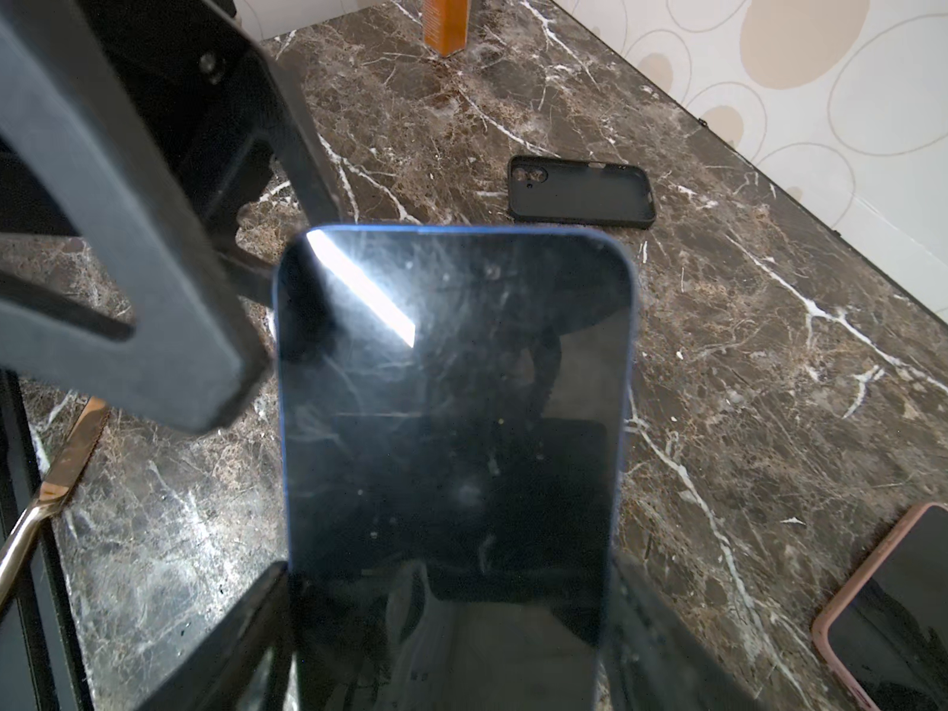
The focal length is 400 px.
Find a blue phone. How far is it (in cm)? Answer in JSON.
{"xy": [452, 400], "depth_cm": 7.9}
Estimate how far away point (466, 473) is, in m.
0.081
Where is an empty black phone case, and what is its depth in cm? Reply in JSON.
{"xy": [580, 191], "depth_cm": 40.8}
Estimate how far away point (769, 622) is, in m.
0.264
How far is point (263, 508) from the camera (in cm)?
27.6
